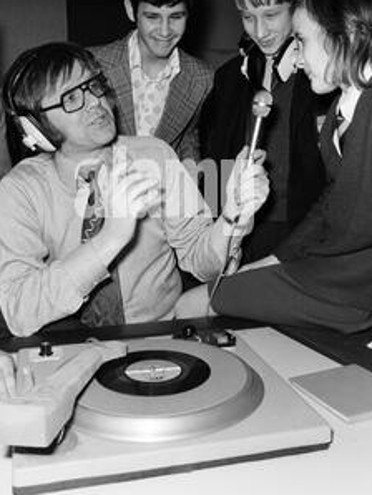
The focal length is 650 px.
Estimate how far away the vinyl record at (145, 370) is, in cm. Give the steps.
Edge pixels: (96, 373), (210, 373)
True span ≈ 15.4 cm
Span in pixels = 210 − 96 = 114 px
Depth = focal length × true span / span in pixels = 650 × 15.4 / 114 = 87.8 cm
